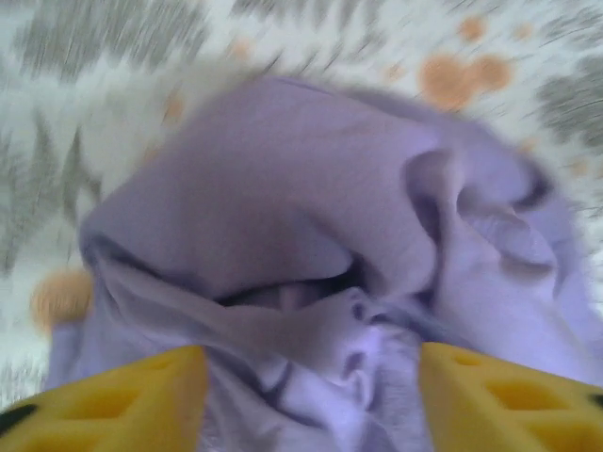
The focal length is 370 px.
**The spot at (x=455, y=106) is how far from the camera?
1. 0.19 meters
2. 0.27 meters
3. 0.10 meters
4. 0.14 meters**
2. 0.27 meters

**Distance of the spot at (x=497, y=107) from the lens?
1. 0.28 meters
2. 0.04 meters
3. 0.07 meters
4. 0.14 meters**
1. 0.28 meters

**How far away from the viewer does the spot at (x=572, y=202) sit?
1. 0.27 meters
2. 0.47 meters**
1. 0.27 meters

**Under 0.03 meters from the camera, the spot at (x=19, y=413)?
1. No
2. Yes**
1. No

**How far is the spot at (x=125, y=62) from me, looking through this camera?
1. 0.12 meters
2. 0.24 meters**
2. 0.24 meters

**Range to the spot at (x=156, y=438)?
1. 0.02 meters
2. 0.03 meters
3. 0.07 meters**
3. 0.07 meters

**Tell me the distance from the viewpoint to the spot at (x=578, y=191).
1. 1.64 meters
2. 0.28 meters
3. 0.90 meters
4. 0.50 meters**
2. 0.28 meters

